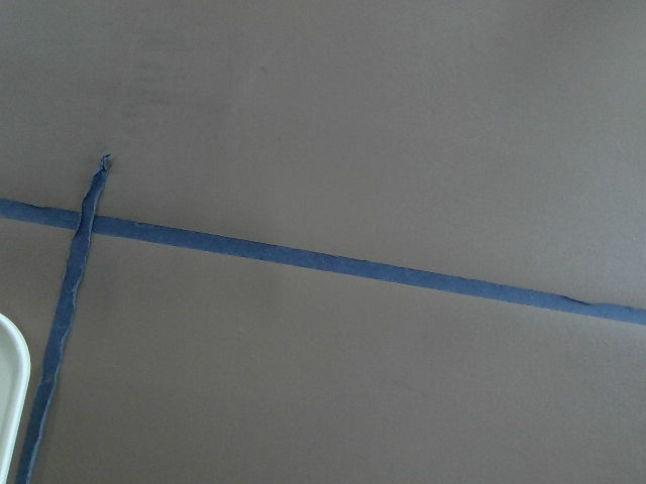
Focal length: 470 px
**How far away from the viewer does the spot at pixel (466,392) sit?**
10.9in

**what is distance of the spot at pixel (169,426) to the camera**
9.7in

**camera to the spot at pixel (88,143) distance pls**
10.2in

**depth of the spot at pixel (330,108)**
11.3in

